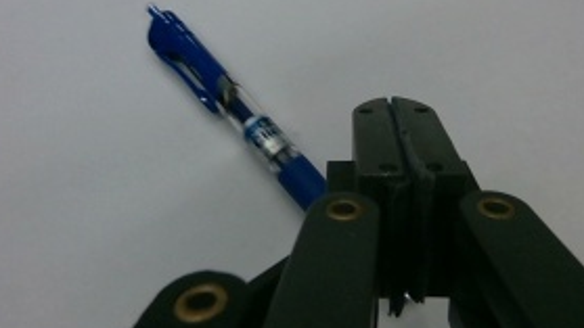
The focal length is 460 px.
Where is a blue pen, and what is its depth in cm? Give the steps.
Location: (176, 47)
Edge pixels: (219, 114), (244, 91)
Size in pixels = √((244 − 219)² + (114 − 91)²) = 34 px
Actual size ≈ 1.2 cm
Distance = focal length × actual size / size in pixels = 460 × 1.2 / 34 = 16.2 cm
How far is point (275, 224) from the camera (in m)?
0.146
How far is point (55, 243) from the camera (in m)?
0.144
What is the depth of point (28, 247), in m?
0.143
